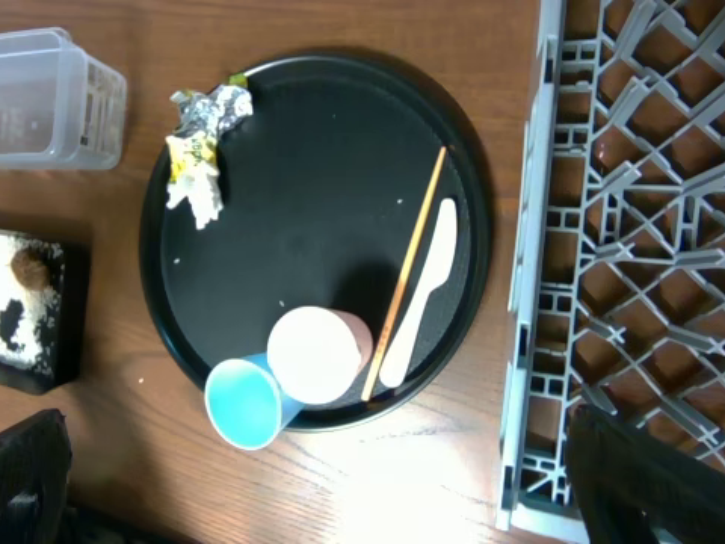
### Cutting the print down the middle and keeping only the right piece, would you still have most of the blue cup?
No

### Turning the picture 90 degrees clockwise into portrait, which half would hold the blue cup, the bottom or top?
Top

